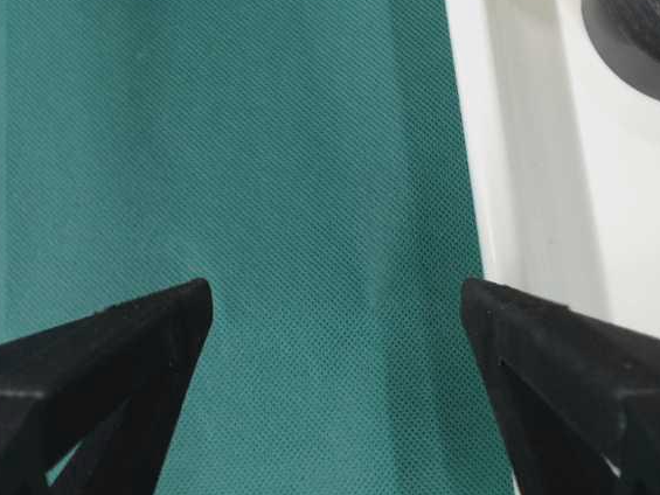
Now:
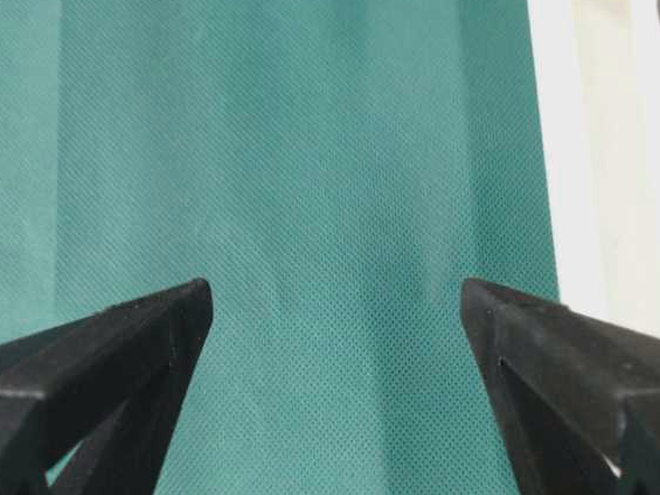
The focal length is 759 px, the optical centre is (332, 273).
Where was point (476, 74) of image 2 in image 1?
[410, 83]
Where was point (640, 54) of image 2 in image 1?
[568, 58]
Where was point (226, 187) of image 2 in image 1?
[171, 201]
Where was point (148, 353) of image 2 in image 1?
on the gripper
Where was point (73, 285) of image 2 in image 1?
[23, 303]
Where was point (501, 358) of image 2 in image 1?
on the gripper
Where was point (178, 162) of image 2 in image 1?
[123, 179]
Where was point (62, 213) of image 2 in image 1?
[11, 232]
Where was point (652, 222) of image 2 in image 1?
[585, 219]
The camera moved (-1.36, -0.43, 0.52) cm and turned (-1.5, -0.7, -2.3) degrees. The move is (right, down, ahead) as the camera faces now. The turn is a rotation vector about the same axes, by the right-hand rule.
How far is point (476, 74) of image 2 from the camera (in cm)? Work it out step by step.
In image 1: (410, 83)
Lens distortion: small
Without the rotation = (410, 83) rotated by (1.5, 0.7, 2.3) degrees = (428, 65)
Disparity in x = 428 - 476 = -48 px
Pixels from centre = 428 - 332 = 96 px
Depth = (focal length * move right - pixels from centre * move ahead) / disparity = (759 * (-1.36) - 96 * 0.52) / (-48) = (-1032.24 - 49.92) / (-48) = -1082.16 / (-48) = 22.5 cm
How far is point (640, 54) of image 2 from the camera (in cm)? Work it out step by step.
In image 1: (568, 58)
Lens distortion: small
Without the rotation = (568, 58) rotated by (1.5, 0.7, 2.3) degrees = (589, 45)
Disparity in x = 589 - 640 = -51 px
Pixels from centre = 589 - 332 = 257 px
Depth = (focal length * move right - pixels from centre * move ahead) / disparity = (759 * (-1.36) - 257 * 0.52) / (-51) = (-1032.24 - 133.64) / (-51) = -1165.88 / (-51) = 22.9 cm
